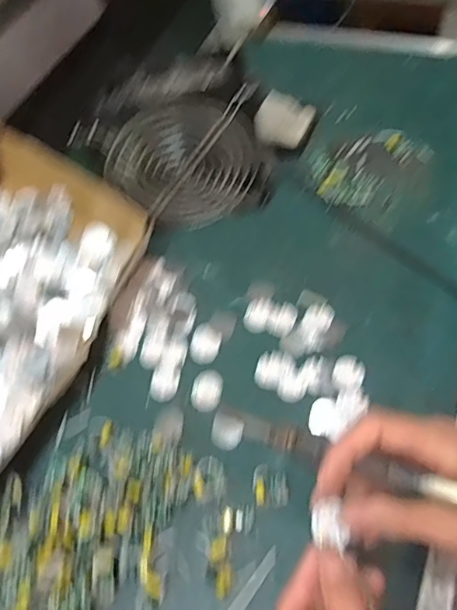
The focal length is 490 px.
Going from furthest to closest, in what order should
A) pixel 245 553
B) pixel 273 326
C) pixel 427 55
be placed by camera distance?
pixel 427 55
pixel 273 326
pixel 245 553

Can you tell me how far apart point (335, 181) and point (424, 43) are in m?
0.268

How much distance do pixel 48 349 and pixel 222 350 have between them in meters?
0.154

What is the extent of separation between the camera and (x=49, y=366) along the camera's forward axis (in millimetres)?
425

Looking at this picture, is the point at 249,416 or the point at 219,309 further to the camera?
the point at 219,309

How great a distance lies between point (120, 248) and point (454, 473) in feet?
1.161

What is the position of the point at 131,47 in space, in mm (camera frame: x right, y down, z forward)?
(-182, -483, 913)

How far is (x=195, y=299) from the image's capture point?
45.7 cm

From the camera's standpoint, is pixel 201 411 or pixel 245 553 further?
pixel 201 411

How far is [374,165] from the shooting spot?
506 millimetres

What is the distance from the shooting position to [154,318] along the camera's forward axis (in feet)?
1.490

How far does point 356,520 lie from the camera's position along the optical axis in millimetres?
277

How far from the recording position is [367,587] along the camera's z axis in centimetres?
26.6

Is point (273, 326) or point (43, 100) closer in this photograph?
point (273, 326)

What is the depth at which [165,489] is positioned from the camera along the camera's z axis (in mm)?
364

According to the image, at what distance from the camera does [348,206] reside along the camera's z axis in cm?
49.0

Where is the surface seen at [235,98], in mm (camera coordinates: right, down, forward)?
(5, -170, 401)

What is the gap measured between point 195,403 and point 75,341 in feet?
0.411

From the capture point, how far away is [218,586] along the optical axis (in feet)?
1.091

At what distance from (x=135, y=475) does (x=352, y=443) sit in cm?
18.2

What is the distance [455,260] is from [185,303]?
25.1cm

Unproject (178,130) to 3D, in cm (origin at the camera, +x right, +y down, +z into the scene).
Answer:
(-4.4, -15.2, 42.3)

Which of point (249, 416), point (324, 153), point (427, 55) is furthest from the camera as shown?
point (427, 55)
